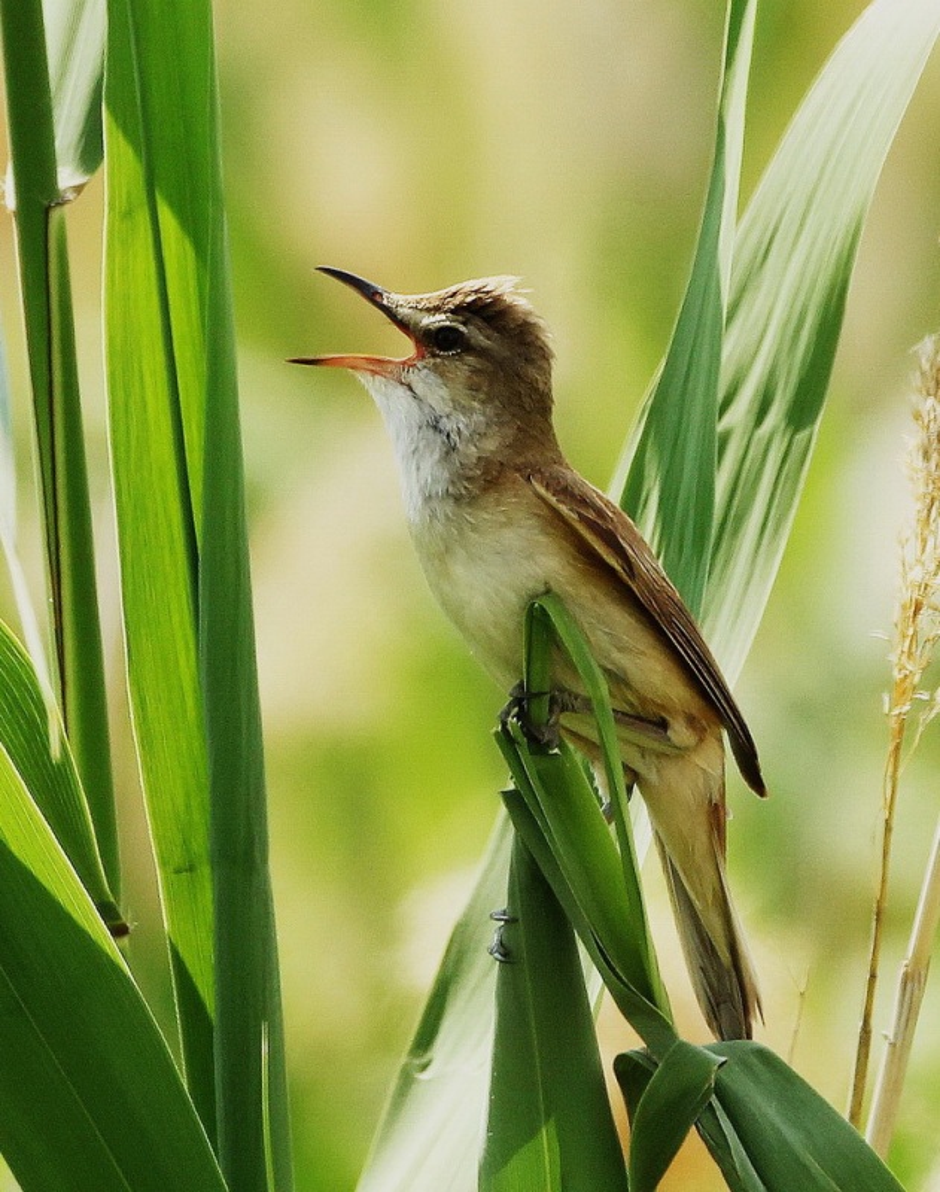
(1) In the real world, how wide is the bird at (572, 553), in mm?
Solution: 42 millimeters.
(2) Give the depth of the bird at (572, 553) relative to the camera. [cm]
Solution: 41.4 centimeters.
